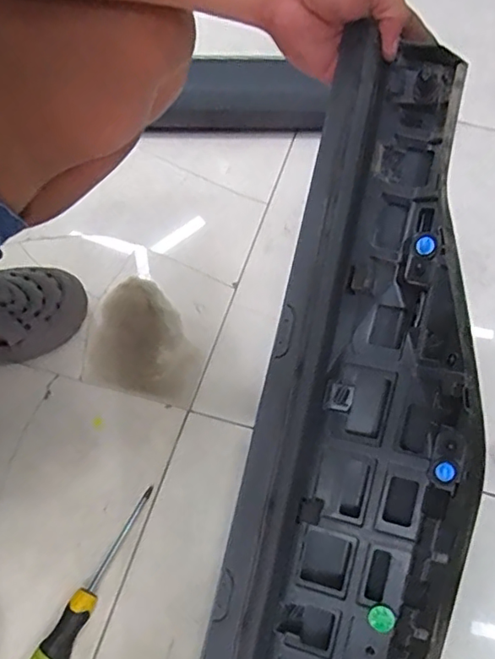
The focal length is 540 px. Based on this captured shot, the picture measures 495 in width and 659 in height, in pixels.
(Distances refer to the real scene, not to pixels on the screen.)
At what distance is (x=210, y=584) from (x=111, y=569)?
10.6cm

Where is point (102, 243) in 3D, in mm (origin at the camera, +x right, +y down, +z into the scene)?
(-197, -112, 778)

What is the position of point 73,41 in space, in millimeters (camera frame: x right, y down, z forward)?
(-120, -197, 413)

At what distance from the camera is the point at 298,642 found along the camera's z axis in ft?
1.36

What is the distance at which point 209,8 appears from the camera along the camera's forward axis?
1.355 feet

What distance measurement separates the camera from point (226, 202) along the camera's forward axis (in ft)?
2.72

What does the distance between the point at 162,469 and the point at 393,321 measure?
317 mm

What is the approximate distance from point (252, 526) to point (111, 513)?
24.0 centimetres

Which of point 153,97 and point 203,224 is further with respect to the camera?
point 203,224

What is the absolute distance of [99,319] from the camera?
2.373 feet

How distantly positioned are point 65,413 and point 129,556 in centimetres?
18.9

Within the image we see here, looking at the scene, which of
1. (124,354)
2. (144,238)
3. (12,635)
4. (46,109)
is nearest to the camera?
(46,109)

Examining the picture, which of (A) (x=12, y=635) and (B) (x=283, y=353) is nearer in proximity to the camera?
(B) (x=283, y=353)

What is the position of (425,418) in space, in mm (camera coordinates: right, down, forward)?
(139, 71, 412)

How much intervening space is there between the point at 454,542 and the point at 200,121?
74.9 cm

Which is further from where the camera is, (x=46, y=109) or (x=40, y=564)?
(x=40, y=564)

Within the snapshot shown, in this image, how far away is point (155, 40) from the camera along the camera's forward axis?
433 mm

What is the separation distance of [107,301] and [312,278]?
39.6 cm

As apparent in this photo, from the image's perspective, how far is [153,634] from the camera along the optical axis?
51.5 centimetres

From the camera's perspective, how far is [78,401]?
0.66m

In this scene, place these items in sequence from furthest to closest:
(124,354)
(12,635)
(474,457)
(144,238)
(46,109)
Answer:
(144,238) > (124,354) > (12,635) > (46,109) > (474,457)

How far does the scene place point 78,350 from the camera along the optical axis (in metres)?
0.69

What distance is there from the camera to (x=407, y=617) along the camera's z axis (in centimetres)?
38.9
